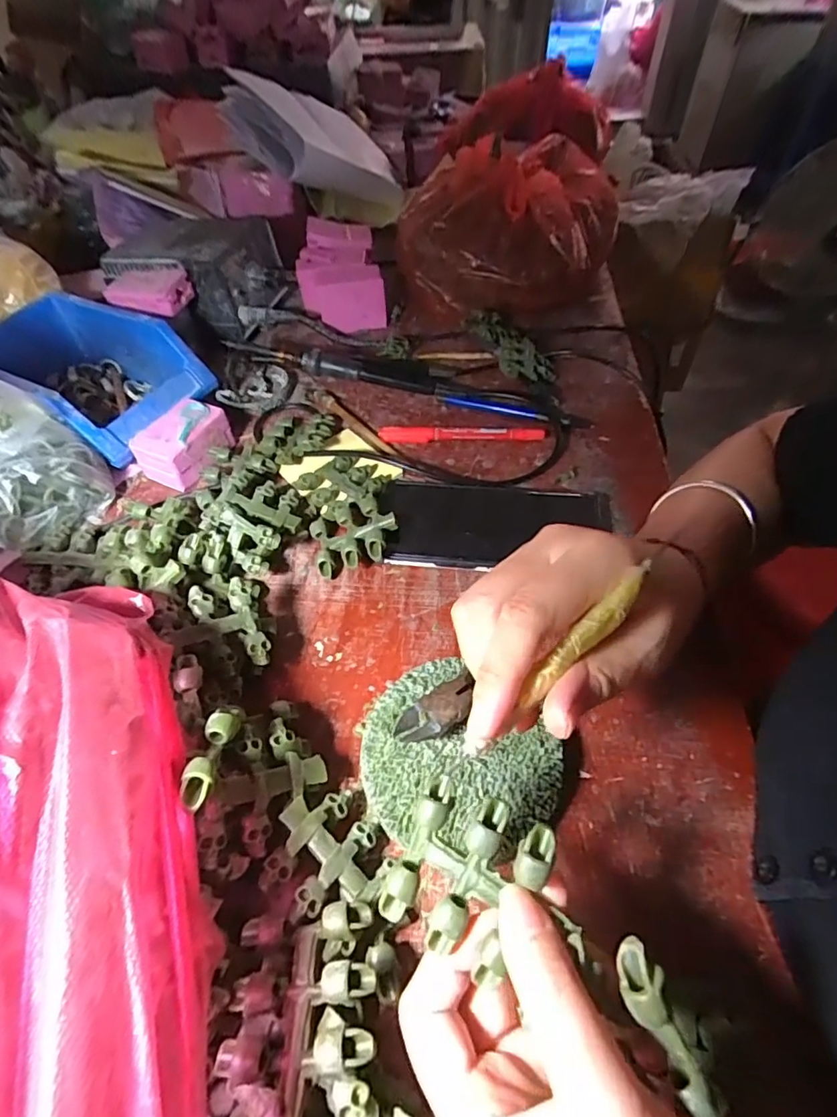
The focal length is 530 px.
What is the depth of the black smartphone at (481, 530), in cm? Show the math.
Edges: (380, 510), (612, 526)
Actual size parallel to the image plane ≈ 17.1 cm
Size in the image = √((612 - 380)² + (526 - 510)²) = 233 px
Depth = focal length × actual size / size in the image = 530 × 17.1 / 233 = 38.9 cm
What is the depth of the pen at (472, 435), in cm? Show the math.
Edges: (377, 436), (546, 436)
Actual size parallel to the image plane ≈ 14.6 cm
Size in the image = 546 - 377 = 169 px
Depth = focal length × actual size / size in the image = 530 × 14.6 / 169 = 45.8 cm
